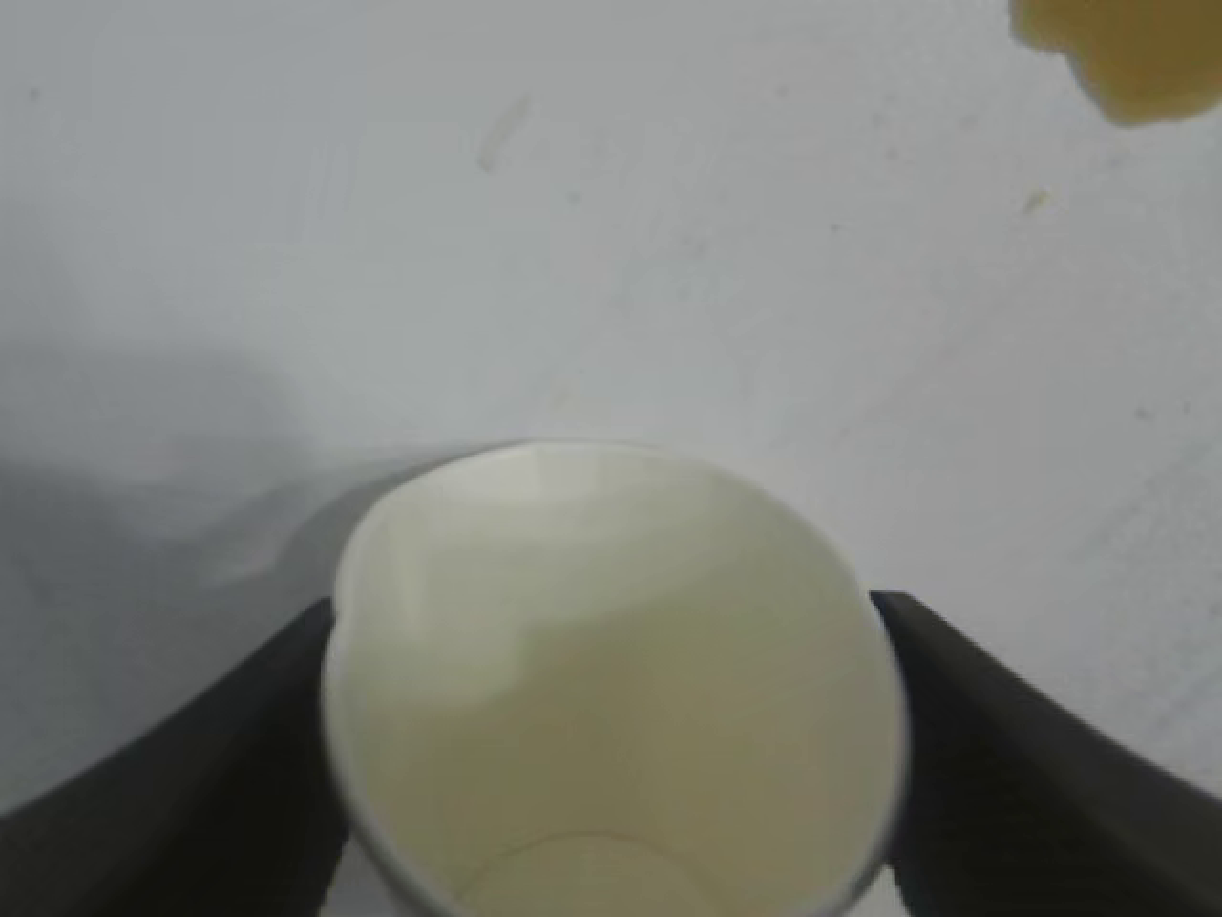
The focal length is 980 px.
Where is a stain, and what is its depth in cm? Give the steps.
Pixel: (516, 115)
Edges: (480, 168), (527, 93)
Size in the image = √((527 − 480)² + (168 − 93)²) = 89 px
Real size ≈ 1.3 cm
Distance from the camera = focal length × real size / size in the image = 980 × 1.3 / 89 = 14.3 cm
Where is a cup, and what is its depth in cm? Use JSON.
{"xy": [613, 698], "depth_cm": 15.2}
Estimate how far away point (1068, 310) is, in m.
0.163
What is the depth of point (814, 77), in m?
0.149
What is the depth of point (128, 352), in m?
0.157
